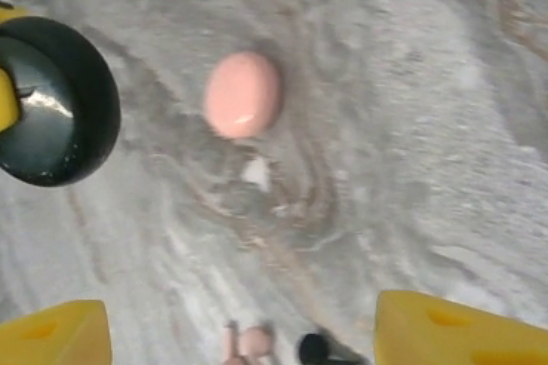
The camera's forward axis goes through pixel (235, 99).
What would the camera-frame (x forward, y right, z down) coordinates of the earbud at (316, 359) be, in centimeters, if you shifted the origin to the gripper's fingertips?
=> (17.2, 3.6, 8.4)
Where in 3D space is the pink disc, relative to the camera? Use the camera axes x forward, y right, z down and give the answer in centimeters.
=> (31.4, 0.3, 0.2)
